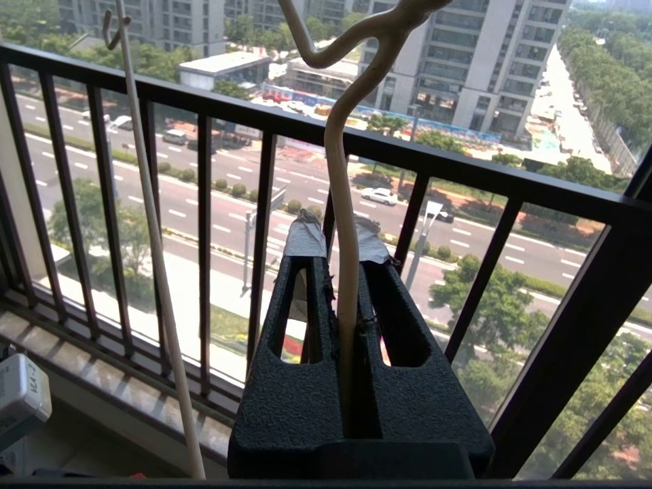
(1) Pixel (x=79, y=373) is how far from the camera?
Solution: 124 cm
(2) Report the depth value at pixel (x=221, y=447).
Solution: 107 cm
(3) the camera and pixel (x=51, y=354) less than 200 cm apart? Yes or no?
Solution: yes
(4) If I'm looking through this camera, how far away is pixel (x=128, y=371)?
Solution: 125 cm
